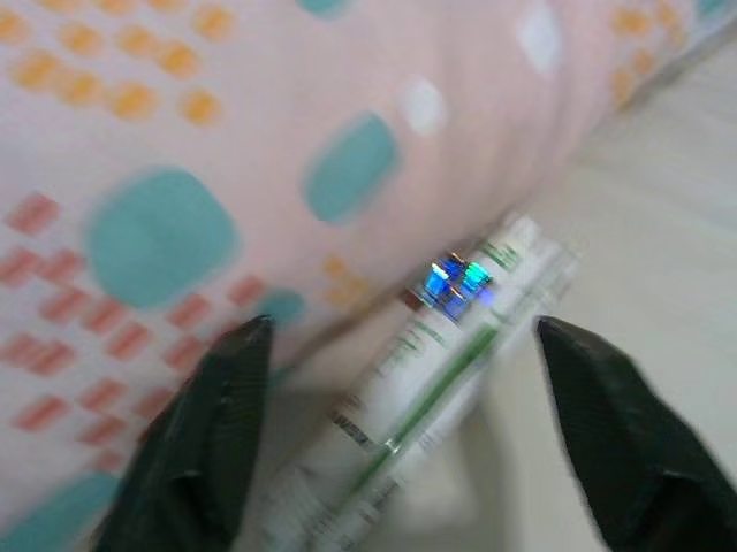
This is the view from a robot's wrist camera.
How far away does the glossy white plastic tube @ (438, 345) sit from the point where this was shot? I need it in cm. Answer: 16.4 cm.
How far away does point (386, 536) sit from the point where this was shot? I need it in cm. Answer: 14.6 cm.
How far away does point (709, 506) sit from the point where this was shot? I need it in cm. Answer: 6.3 cm.
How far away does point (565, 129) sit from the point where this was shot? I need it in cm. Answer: 16.0 cm.
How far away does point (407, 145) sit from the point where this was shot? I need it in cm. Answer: 11.9 cm.
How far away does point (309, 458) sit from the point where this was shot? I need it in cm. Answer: 14.9 cm.
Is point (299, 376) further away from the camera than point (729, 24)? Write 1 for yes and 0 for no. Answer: 0
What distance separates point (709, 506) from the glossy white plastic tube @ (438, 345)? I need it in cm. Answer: 10.3 cm.
